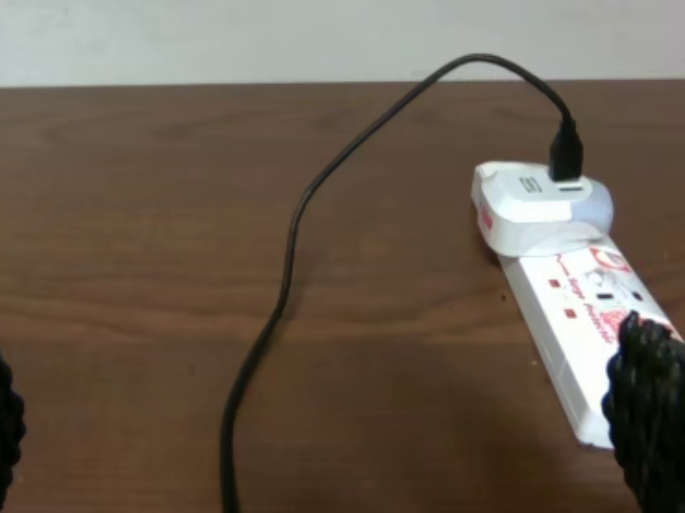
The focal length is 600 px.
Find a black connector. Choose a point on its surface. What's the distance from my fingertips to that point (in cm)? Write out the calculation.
Where the fingertips would meet: at (298, 397), depth ≈ 9.5 cm
Black connector: at (567, 154), depth ≈ 33.4 cm
Forward = object depth − fingertip depth = 33.4 − 9.5 = 23.9 cm
Right of the fingertips ≈ 14.9 cm
Down from the fingertips ≈ -4.7 cm
Straight-line distance = √(forward² + right² + down²) = √(23.9² + 14.9² + (-4.7)²) = 28.6 cm
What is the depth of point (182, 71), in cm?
61.0
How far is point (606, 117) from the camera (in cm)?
53.4
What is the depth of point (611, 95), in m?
0.576
